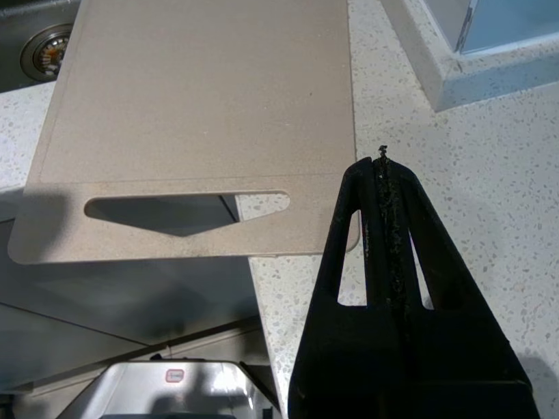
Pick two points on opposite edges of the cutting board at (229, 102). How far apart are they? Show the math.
Actual size ≈ 26.2 cm
Endpoints: (51, 102), (351, 102)
Apparent size = 351 − 51 = 300 px
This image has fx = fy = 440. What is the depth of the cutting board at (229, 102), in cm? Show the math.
Depth = focal length × actual size ÷ apparent size = 440 × 26.2 ÷ 300 = 38.4 cm
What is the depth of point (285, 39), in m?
0.406
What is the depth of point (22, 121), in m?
0.377
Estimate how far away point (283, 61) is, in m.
0.395
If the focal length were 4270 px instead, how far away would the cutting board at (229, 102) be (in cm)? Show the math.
Depth = focal length × actual size ÷ apparent size = 4270 × 26.2 ÷ 300 = 372.9 cm
